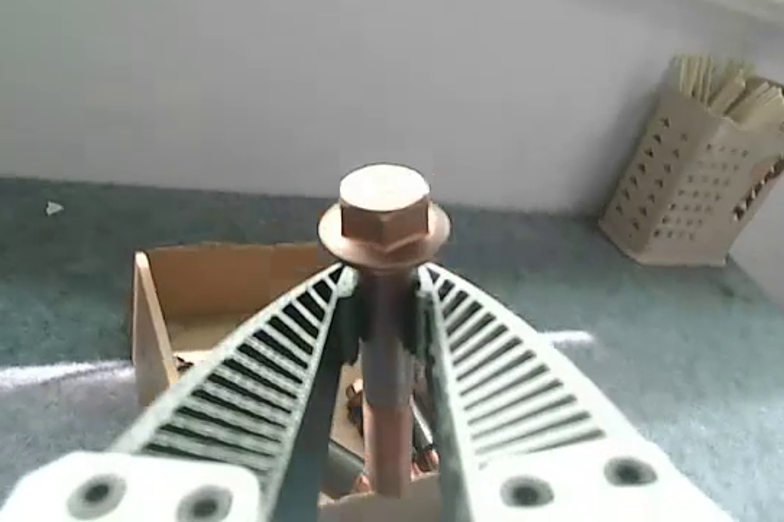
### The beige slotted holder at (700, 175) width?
Around 13.9 centimeters

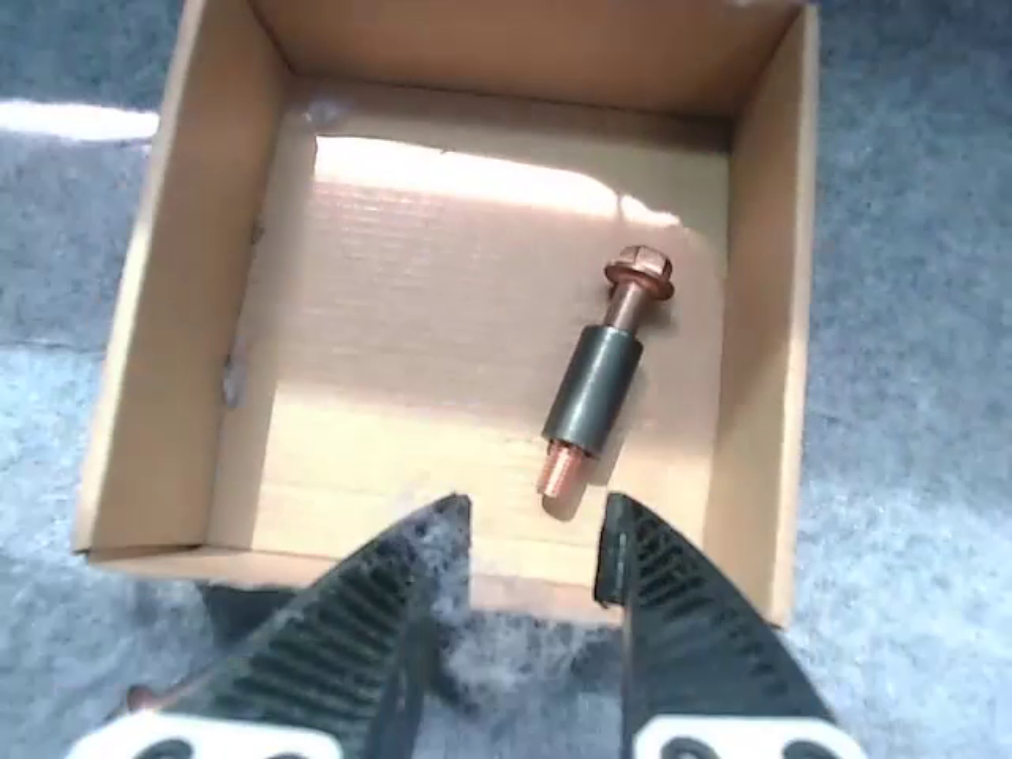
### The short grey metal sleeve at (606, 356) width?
Around 1.7 centimeters

